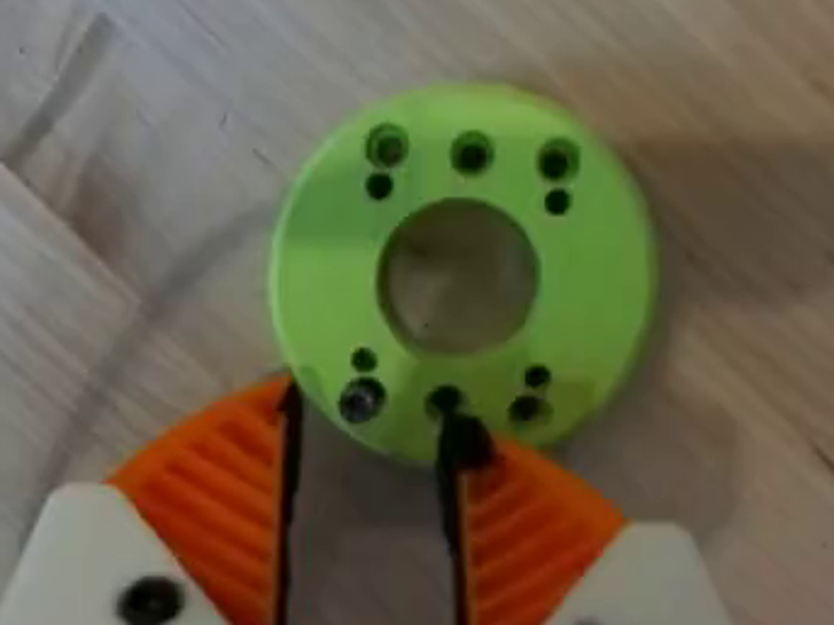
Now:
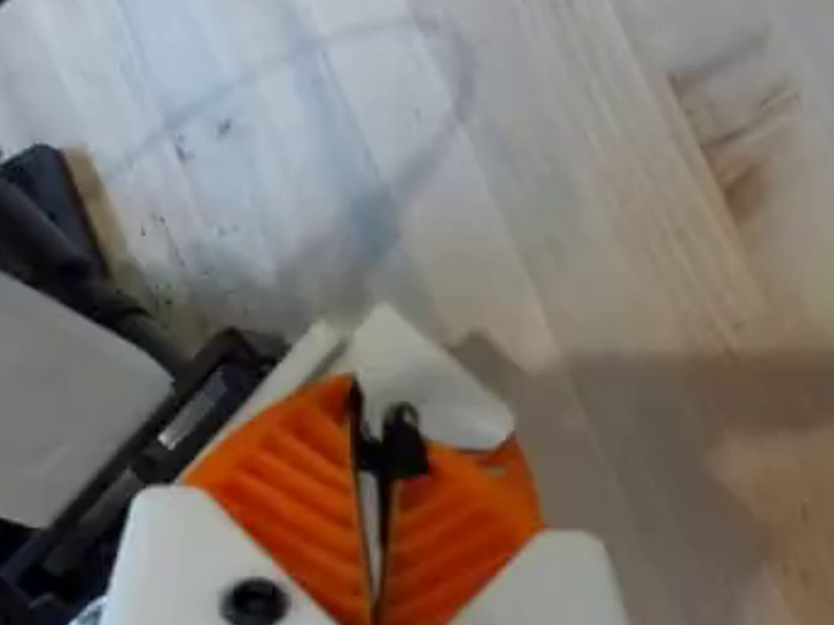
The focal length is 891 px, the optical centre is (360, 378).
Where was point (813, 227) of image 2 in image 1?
[226, 229]
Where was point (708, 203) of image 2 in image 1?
[58, 251]
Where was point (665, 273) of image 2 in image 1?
[48, 387]
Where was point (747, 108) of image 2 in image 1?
[45, 75]
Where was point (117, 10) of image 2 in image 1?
out of view
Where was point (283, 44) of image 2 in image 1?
out of view
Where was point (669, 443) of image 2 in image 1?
out of view
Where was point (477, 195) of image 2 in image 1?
out of view
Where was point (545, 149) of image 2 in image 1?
out of view
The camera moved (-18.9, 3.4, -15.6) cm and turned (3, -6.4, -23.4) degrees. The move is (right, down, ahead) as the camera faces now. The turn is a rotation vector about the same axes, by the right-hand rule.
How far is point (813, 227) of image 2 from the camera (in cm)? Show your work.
Same point in image 1: (226, 229)
Lens distortion: small
Without the rotation = (226, 229) rotated by (-3, 6.4, 23.4) degrees = (384, 256)
Shift in x = 384 − 813 = -429 px
Pixels from centre = 384 − 360 = 24 px
Depth = (focal length × move right − pixels from centre × move ahead) / shift = (891 × (-18.9) − 24 × (-15.6)) / (-429) = (-16839.9 − (-374.4)) / (-429) = -16465.5 / (-429) = 38.4 cm
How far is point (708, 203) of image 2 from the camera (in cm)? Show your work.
Same point in image 1: (58, 251)
Lens distortion: small
Without the rotation = (58, 251) rotated by (-3, 6.4, 23.4) degrees = (227, 214)
Shift in x = 227 − 708 = -481 px
Pixels from centre = 227 − 360 = -133 px
Depth = (focal length × move right − pixels from centre × move ahead) / shift = (891 × (-18.9) − (-133) × (-15.6)) / (-481) = (-16839.9 − 2074.8) / (-481) = -18914.7 / (-481) = 39.3 cm
